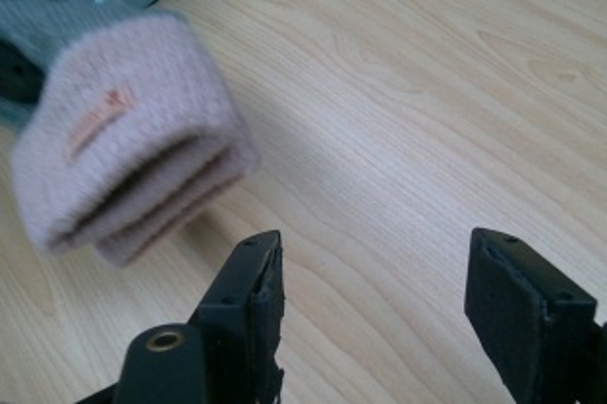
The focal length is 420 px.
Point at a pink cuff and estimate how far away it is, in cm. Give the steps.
Position in the image: (124, 136)
Opposite edges: (19, 212), (215, 67)
Apparent size = sqrt((215 - 19)^2 + (212 - 67)^2) = 244 px
True size: about 8.1 cm
Distance from the camera = focal length * true size / apparent size = 420 * 8.1 / 244 = 13.9 cm
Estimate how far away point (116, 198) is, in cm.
14.0
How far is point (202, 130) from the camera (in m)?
0.14
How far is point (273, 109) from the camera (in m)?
0.26
